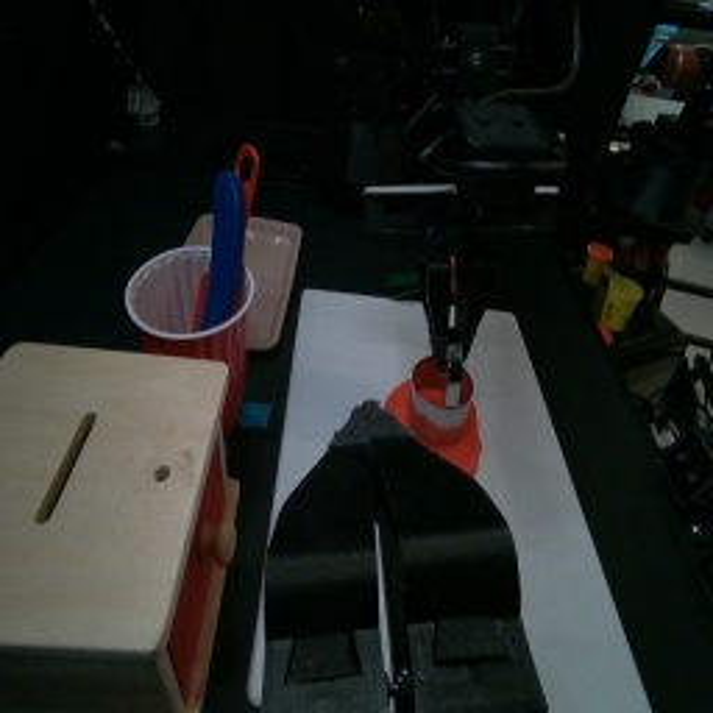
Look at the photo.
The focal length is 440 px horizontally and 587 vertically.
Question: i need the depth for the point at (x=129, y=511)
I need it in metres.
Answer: About 0.236 m

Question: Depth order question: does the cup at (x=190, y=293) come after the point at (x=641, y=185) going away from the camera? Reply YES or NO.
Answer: NO

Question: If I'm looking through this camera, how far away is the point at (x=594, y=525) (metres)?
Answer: About 0.392 m

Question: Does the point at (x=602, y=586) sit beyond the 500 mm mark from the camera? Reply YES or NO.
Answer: NO

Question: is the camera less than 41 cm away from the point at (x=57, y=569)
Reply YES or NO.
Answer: YES

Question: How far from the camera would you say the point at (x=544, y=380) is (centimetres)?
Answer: About 49.8 cm

